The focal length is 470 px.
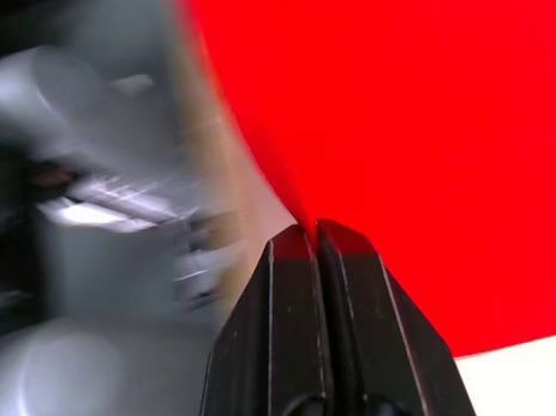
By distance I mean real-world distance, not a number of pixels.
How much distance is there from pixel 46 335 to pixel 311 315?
25.9cm

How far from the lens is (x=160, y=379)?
0.322 metres

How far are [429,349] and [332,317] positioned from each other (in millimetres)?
14

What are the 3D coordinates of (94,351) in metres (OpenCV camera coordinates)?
(-0.112, 0.088, 0.293)

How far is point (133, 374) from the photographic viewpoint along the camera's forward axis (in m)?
0.307

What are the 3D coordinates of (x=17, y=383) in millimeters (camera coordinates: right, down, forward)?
(-137, 92, 253)

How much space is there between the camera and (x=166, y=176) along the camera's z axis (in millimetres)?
500

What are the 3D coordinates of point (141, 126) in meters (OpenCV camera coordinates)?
(-0.132, -0.079, 0.454)

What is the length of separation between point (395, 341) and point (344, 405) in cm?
1.1

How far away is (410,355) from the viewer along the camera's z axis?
0.062m

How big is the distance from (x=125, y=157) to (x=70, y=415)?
0.239m

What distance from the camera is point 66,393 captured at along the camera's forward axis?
270 mm

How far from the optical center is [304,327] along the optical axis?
0.209 feet

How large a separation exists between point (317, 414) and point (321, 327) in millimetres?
11

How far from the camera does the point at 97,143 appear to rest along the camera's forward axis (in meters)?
0.413

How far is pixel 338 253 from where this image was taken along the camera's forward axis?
0.075 m

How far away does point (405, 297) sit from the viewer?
2.72 inches
